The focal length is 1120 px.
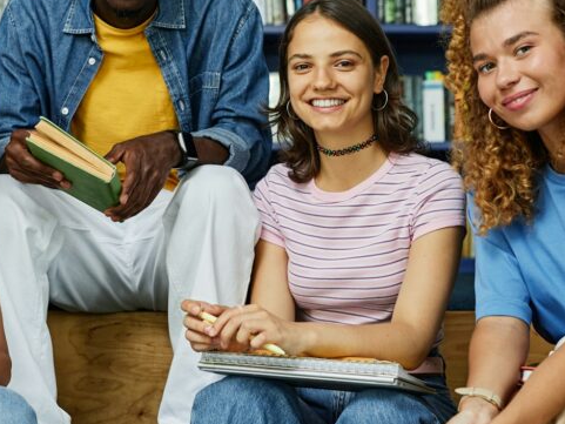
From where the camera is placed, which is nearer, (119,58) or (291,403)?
(291,403)

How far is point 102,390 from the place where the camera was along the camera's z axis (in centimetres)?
201

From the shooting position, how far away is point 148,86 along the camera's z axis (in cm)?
215

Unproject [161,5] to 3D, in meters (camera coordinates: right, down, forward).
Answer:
(-0.23, -0.40, 2.16)

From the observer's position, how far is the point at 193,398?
175 cm

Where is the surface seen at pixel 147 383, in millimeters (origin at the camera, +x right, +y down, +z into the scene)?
(-242, 307, 2014)

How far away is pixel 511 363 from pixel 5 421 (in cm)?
69

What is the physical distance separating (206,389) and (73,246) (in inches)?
20.6

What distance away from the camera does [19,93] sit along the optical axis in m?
2.09

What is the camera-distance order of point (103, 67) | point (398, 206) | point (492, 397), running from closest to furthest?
point (492, 397) → point (398, 206) → point (103, 67)

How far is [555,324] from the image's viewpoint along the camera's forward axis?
5.26 ft

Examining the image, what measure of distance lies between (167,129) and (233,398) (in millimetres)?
708

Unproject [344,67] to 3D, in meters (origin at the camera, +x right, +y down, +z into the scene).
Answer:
(0.10, -0.23, 1.79)

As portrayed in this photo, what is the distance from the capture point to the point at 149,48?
2156 millimetres

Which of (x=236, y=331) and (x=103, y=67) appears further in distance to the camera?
(x=103, y=67)

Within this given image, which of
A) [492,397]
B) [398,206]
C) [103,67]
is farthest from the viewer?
[103,67]

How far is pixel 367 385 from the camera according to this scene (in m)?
1.51

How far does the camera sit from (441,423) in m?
1.59

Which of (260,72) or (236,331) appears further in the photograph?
(260,72)

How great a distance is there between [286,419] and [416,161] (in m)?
0.50

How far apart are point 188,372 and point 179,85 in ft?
2.02

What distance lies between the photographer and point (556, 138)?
1546 mm

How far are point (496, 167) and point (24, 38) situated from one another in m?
1.00
